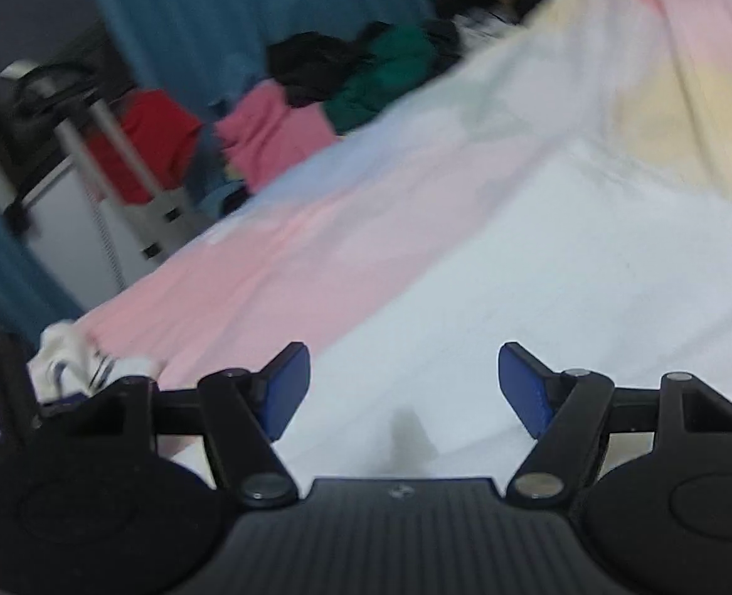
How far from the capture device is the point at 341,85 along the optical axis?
1.164 m

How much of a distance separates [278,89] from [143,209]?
54.1 centimetres

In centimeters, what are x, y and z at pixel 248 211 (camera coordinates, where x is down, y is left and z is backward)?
(-9.9, 13.9, -53.3)

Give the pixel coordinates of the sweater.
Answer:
(76, 360)

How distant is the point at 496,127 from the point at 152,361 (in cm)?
40.5

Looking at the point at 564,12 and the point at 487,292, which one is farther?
the point at 564,12

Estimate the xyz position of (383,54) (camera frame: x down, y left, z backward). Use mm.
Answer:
(-622, -37, -1087)

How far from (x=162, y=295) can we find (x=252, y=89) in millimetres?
1075

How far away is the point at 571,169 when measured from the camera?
0.294 meters

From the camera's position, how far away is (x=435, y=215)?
357 millimetres

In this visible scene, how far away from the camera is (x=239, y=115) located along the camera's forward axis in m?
1.281

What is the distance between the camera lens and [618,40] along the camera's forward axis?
1.325 feet

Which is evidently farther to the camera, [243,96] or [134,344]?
[243,96]

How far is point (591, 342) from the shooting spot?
0.220m

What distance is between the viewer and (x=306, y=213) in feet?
1.527

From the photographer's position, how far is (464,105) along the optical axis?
46.7 centimetres

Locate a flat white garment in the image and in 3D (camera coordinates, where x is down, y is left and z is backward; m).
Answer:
(615, 304), at (0.006, -0.133, -0.227)

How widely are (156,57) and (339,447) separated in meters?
1.498

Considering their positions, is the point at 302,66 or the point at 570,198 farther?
the point at 302,66
